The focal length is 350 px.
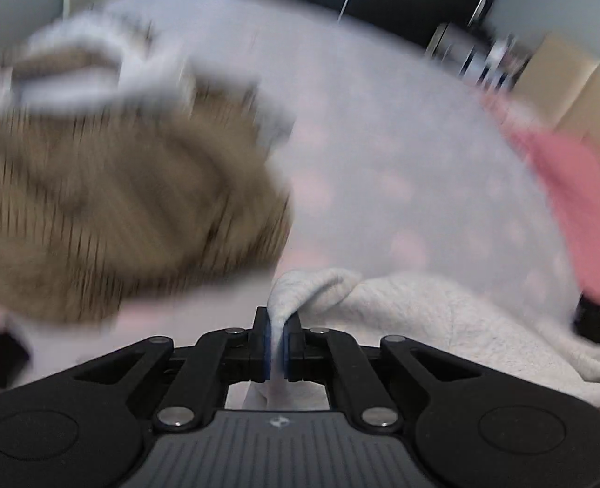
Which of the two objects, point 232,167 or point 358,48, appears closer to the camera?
point 232,167

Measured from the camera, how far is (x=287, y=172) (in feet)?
1.776

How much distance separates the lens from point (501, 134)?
1.125 meters

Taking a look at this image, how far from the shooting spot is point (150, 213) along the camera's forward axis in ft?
1.004

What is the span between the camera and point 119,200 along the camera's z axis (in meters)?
0.302

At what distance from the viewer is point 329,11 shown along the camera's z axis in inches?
81.37

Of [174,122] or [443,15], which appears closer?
[174,122]

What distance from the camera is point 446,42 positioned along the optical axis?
1847 millimetres

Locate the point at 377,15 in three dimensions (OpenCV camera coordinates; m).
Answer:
(0.576, -1.616, 2.051)

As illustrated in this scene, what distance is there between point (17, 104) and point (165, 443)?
0.487m

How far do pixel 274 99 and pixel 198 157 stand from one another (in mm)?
443

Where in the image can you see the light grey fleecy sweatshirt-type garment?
(440,321)

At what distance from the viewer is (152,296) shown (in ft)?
1.126

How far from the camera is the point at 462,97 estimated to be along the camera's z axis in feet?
4.058

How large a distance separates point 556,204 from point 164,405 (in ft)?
3.983

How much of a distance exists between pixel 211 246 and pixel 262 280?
0.294ft

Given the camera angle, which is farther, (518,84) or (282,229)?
(518,84)

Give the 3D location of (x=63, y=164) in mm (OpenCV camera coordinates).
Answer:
(-266, -89, 318)
